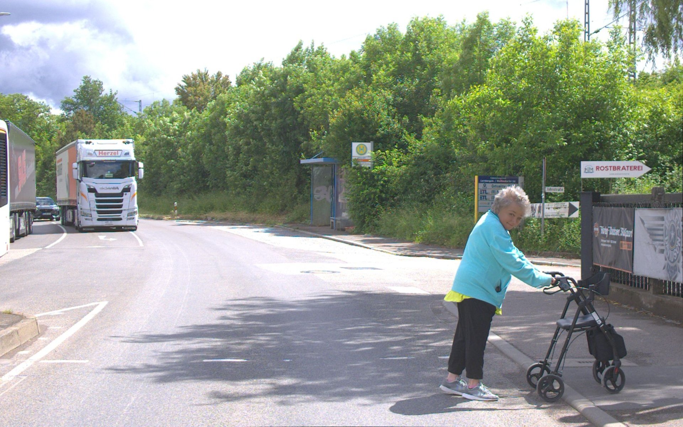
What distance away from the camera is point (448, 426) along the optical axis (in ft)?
25.9

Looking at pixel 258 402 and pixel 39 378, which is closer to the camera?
pixel 258 402

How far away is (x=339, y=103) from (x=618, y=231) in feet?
130

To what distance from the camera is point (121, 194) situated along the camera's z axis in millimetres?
52168

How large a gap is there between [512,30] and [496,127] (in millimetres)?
4757

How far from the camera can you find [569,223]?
1335 inches

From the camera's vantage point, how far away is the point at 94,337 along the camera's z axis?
12.7 metres

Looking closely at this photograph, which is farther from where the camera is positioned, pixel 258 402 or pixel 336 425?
pixel 258 402

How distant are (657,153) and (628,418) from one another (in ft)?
100

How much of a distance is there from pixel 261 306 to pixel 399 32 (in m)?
35.7

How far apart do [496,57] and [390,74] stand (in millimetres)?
7698

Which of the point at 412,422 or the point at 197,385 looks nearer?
the point at 412,422

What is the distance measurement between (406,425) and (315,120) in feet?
161

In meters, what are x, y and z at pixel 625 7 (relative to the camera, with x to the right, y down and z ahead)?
(4.94, -3.46, 21.04)

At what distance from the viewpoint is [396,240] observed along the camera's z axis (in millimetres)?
40005

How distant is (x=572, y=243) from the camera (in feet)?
109

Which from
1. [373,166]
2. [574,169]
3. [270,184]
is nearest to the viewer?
[574,169]

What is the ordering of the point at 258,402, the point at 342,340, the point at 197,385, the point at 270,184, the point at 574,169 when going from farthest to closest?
the point at 270,184 → the point at 574,169 → the point at 342,340 → the point at 197,385 → the point at 258,402

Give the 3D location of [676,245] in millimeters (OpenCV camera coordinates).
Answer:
(3788, 407, 13704)

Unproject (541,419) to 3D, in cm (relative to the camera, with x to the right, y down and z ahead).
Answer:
(135, 140, 815)

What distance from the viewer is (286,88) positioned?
205ft

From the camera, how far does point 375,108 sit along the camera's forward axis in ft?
152

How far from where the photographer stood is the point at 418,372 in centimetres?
1030
